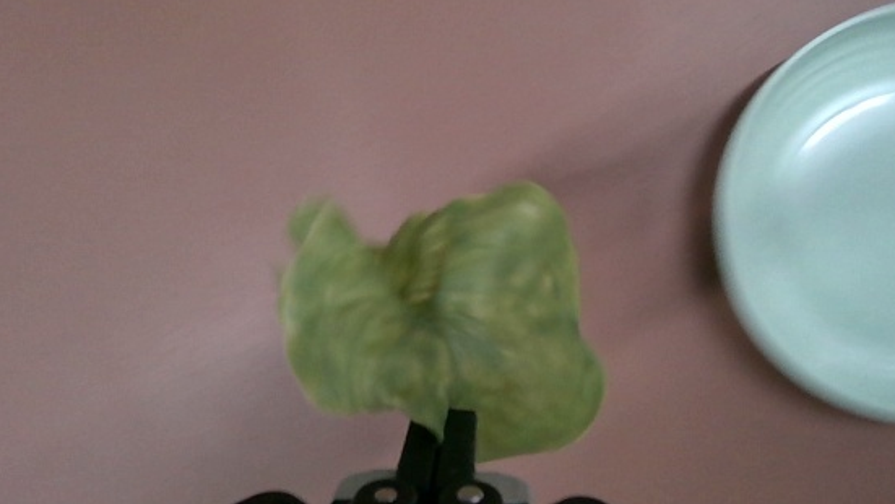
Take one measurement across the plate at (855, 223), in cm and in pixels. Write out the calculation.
Physical size: about 18.4 cm
Opposite edges: (855, 18), (855, 410)
Size in pixels = 410 - 18 = 392 px
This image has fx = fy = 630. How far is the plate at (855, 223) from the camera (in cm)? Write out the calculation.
Distance from the camera = focal length * physical size / size in pixels = 630 * 18.4 / 392 = 29.6 cm
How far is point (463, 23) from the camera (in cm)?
33.1
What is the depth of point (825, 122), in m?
0.31
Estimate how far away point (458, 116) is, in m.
0.33
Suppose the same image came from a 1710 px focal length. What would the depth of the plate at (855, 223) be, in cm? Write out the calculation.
Distance from the camera = focal length * physical size / size in pixels = 1710 * 18.4 / 392 = 80.3 cm
